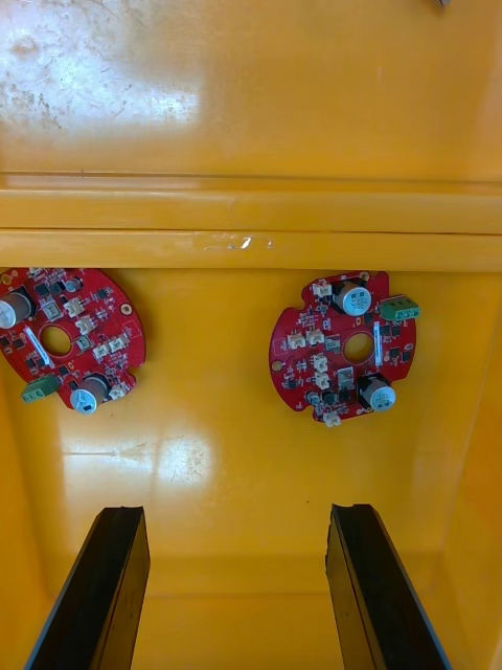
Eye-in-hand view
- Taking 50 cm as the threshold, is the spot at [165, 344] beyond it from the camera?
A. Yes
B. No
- B
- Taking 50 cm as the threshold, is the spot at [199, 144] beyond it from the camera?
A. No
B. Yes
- A
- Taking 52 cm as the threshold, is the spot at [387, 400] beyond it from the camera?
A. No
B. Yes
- A
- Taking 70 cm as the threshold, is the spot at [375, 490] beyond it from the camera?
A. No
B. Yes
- A
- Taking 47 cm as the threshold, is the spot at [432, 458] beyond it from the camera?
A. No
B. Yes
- A
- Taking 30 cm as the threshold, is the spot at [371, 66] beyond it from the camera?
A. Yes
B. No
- B
